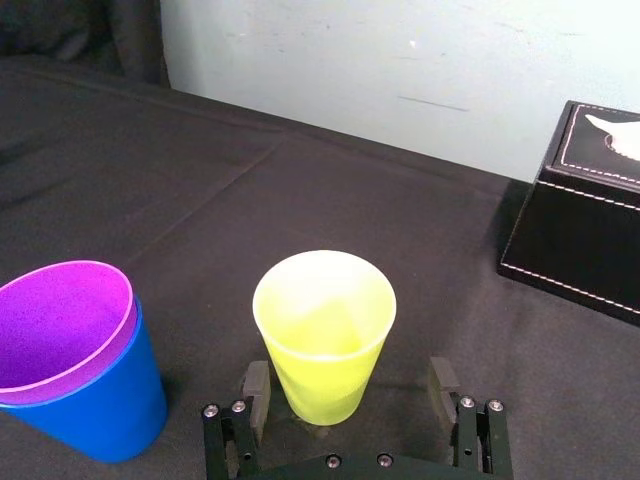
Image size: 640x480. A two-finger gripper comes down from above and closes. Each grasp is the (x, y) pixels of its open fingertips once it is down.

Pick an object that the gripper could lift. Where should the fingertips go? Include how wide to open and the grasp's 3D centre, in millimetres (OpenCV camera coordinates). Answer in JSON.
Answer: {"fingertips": [[239, 335], [407, 338]], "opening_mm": 84, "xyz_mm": [0, 45, 195]}

